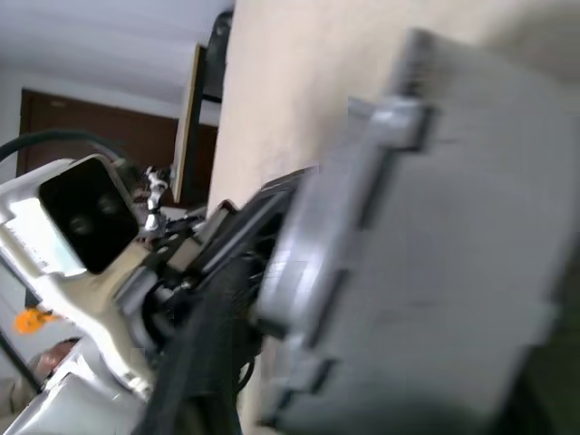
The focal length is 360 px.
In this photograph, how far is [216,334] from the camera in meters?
0.070

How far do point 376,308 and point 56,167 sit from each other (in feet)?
0.469

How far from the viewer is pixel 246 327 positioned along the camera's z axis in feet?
0.251

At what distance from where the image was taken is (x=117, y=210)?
146 millimetres

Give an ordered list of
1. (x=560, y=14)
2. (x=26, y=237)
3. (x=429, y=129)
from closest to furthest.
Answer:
(x=429, y=129) < (x=560, y=14) < (x=26, y=237)

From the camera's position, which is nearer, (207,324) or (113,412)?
(207,324)

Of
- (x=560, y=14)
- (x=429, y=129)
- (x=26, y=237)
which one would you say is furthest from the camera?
(x=26, y=237)

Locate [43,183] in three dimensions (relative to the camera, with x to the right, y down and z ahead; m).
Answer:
(-0.086, -0.012, 0.127)

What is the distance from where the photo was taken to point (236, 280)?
87 mm

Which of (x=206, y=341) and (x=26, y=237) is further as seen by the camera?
(x=26, y=237)

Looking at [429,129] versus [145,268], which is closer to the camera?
[429,129]

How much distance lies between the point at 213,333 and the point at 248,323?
0.033 feet

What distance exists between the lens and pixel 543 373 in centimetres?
6.9

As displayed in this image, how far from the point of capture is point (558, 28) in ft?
0.262

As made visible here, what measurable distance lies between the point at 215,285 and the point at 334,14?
0.175m

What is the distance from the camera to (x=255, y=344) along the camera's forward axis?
79mm

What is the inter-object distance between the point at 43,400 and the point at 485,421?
189mm

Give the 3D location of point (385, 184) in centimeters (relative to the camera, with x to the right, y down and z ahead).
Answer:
(1.5, -0.5, 5.4)

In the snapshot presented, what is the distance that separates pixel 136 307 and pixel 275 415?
0.102 metres

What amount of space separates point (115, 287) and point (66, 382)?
0.063m

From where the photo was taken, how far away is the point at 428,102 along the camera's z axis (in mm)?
55

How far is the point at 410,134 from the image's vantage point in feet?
0.178

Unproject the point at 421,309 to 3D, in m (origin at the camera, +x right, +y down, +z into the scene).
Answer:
(0.021, 0.014, 0.054)
